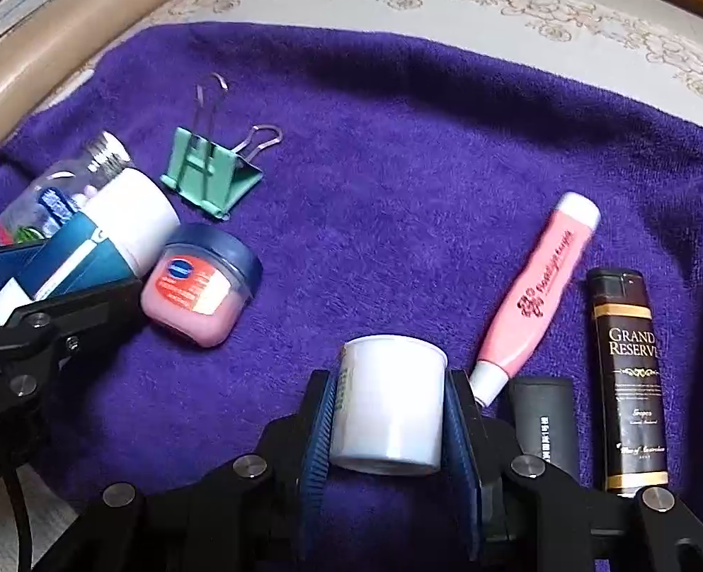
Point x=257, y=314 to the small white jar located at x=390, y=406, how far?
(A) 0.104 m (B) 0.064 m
B
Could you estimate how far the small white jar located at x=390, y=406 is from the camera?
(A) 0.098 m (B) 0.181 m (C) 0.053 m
A
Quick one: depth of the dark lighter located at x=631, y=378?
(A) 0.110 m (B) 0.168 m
A
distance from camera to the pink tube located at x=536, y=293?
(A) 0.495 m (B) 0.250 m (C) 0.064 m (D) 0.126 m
D
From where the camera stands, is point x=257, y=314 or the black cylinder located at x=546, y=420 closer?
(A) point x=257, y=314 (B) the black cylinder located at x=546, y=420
B
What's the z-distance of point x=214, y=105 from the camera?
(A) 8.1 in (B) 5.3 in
A
